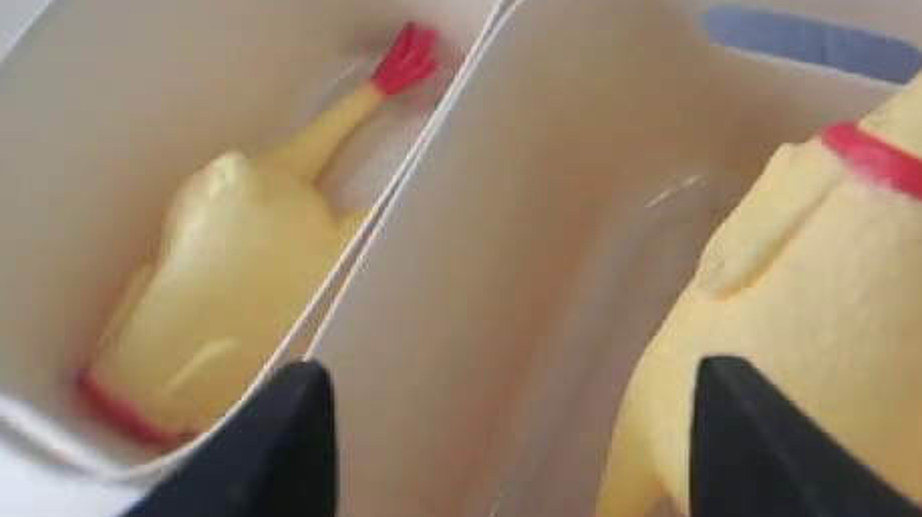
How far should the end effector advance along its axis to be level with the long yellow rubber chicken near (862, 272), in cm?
Approx. 12.7 centimeters.

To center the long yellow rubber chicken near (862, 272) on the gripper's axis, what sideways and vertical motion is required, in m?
Right by 0.092 meters and down by 0.043 meters.

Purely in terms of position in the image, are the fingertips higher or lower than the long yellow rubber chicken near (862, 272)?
Lower.

